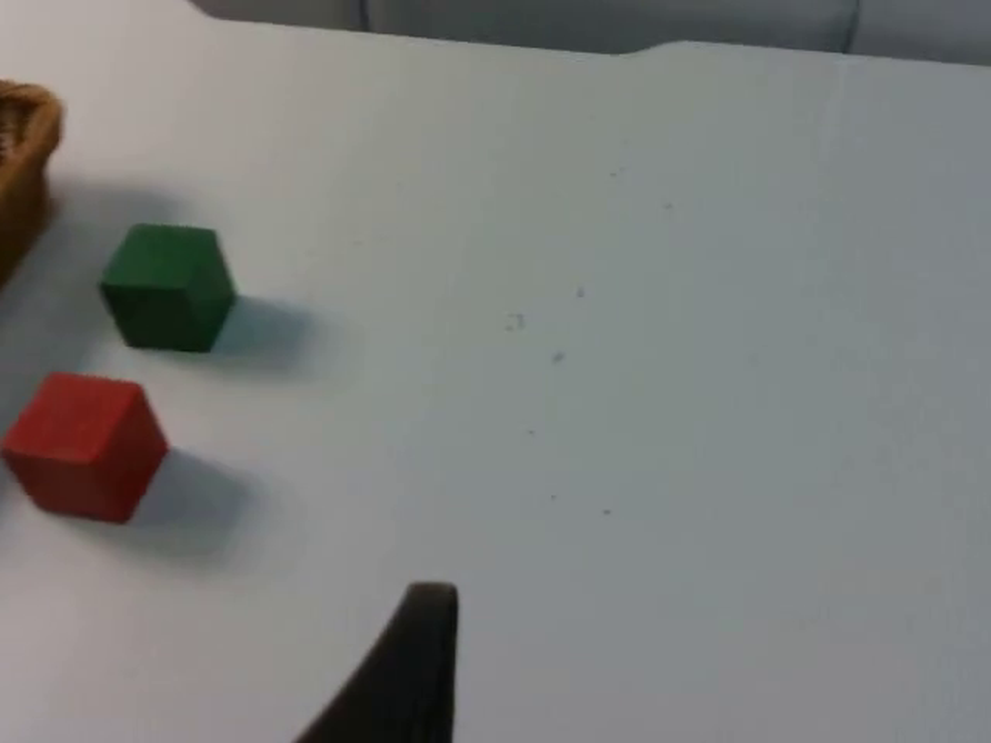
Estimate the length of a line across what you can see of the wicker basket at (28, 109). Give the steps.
Physical span ≈ 10.1 cm
Edges: (30, 85), (30, 246)
Span in pixels = 246 - 85 = 161 px
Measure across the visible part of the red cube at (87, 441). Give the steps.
Physical span ≈ 7.1 cm
Edges: (50, 509), (120, 381)
Span in pixels = √((120 - 50)² + (509 - 381)²) = 146 px
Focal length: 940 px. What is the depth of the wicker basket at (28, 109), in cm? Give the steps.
Distance = focal length × physical span / span in pixels = 940 × 10.1 / 161 = 59.0 cm
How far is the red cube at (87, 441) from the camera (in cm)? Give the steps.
Distance = focal length × physical span / span in pixels = 940 × 7.1 / 146 = 45.7 cm
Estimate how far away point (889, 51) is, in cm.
74.0
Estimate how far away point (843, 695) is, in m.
0.394
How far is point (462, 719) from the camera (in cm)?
39.4
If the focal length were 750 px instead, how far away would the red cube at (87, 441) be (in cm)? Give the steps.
Distance = focal length × physical span / span in pixels = 750 × 7.1 / 146 = 36.5 cm
